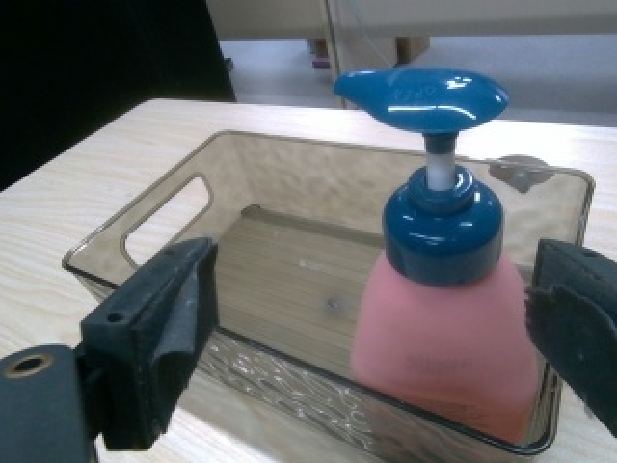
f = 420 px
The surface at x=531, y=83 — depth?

Depth: 1673 millimetres.

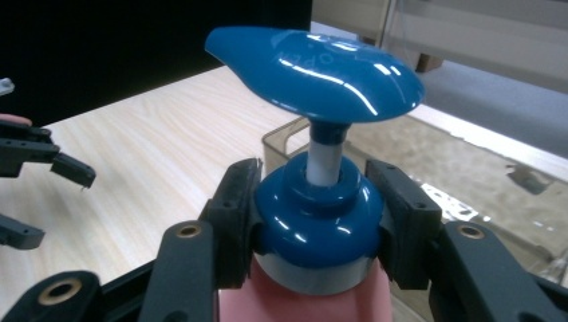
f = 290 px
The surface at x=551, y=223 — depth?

Depth: 269 millimetres.

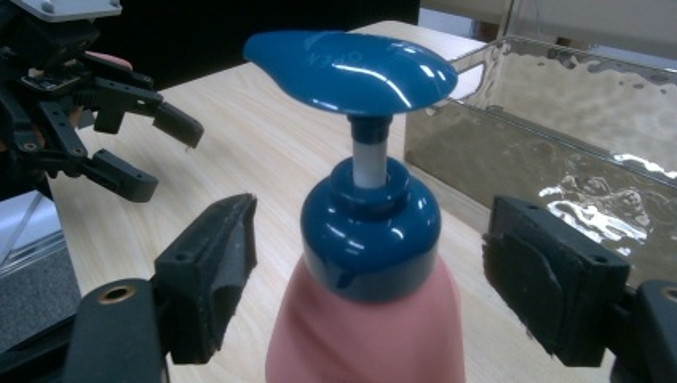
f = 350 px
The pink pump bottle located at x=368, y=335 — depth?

Depth: 92 millimetres.

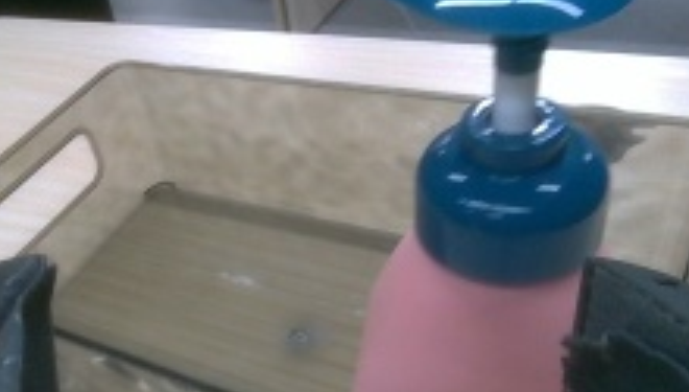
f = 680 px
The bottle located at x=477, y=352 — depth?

Depth: 143 millimetres.

